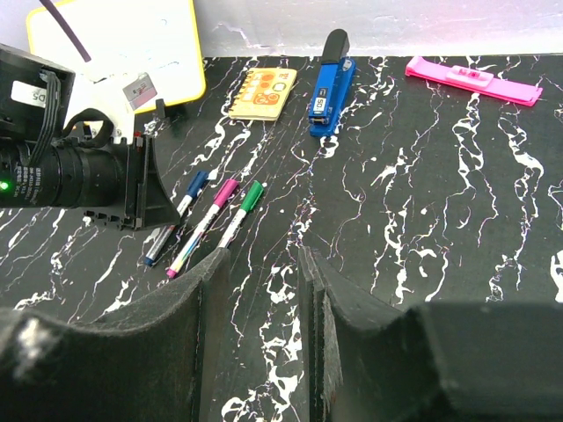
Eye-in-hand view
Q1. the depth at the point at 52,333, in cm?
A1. Roughly 3.6 centimetres.

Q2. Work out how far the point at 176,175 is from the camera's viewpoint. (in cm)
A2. Somewhere near 48.5 centimetres.

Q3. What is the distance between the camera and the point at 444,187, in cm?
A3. I'd say 36.7 centimetres.

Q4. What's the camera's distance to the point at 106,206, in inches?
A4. Roughly 13.1 inches from the viewpoint.

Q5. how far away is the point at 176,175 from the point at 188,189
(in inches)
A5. About 2.4 inches, straight-line.

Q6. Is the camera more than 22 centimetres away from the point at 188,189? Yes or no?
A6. yes

